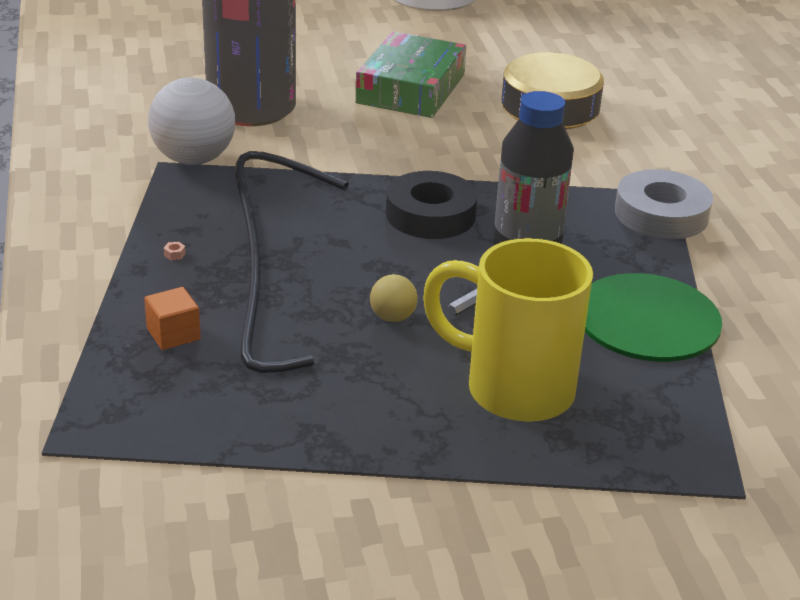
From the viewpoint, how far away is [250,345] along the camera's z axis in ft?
2.852

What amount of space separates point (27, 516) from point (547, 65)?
622 mm

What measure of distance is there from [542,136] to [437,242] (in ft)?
0.382

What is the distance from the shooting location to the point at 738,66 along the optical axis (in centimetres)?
126.5

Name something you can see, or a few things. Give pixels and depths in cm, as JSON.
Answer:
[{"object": "coaster", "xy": [651, 317], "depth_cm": 91.4}, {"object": "nut", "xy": [174, 251], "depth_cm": 95.2}]

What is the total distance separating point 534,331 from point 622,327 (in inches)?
5.31

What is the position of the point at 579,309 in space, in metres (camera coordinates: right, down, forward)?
(0.104, 0.005, 0.793)

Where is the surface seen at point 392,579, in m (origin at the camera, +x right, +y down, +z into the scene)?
(-0.004, 0.147, 0.718)

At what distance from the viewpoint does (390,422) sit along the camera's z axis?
2.691ft

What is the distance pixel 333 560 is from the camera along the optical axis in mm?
728

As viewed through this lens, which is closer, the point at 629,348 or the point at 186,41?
the point at 629,348

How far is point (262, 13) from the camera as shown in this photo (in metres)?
1.069

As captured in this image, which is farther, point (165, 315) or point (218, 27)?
point (218, 27)

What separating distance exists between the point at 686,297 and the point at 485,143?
25.7 cm

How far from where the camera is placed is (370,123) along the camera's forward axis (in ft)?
3.747

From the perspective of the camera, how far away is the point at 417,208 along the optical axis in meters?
0.990

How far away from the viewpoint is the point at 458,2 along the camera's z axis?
1.341m

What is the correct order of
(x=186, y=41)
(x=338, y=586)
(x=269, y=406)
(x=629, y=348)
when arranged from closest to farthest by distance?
1. (x=338, y=586)
2. (x=269, y=406)
3. (x=629, y=348)
4. (x=186, y=41)
